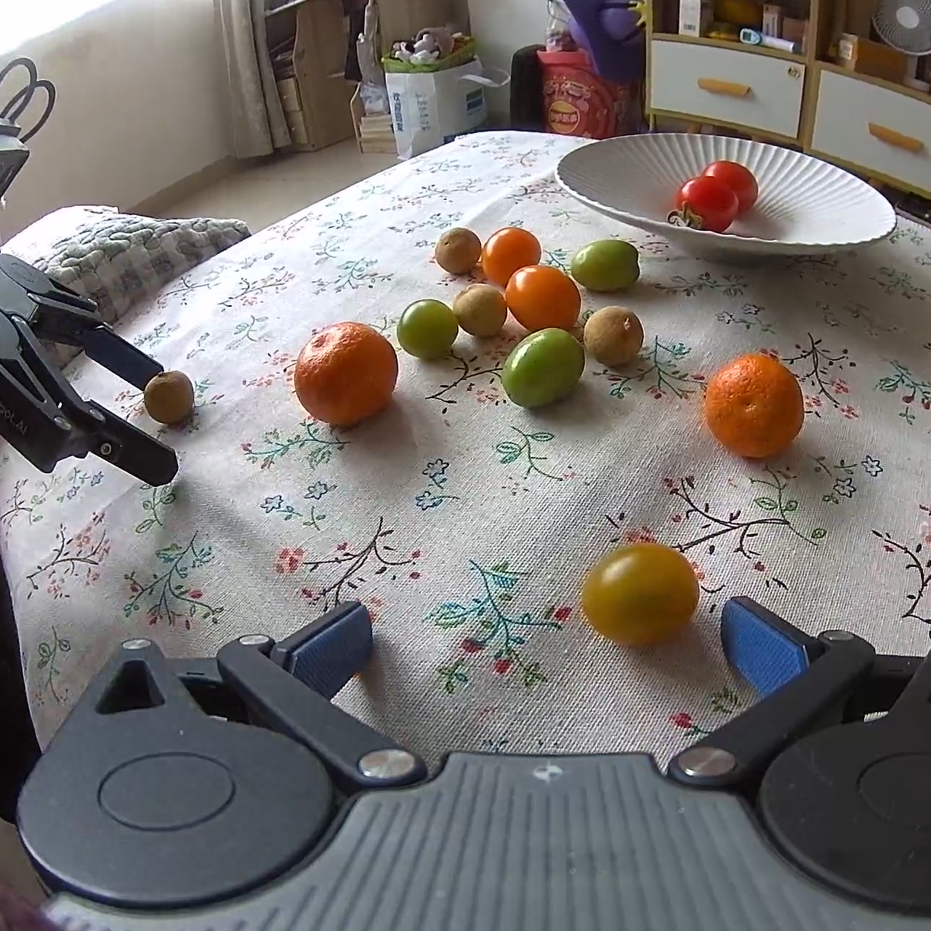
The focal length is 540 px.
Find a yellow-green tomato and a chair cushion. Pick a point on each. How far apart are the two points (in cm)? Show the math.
Yellow-green tomato: pixel (639, 594), depth ~ 13.2 cm
Chair cushion: pixel (129, 248), depth ~ 30.7 cm
Offset across the image ~ 41.5 cm
Depth offset = 30.7 - 13.2 = 17.5 cm
Straight-line distance = sqrt(offset across the image**2 + depth offset**2) = sqrt(41.5**2 + 17.5**2) = 45.0 cm
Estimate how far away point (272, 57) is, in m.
1.436
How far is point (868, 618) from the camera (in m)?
0.143
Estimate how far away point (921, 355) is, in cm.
22.5
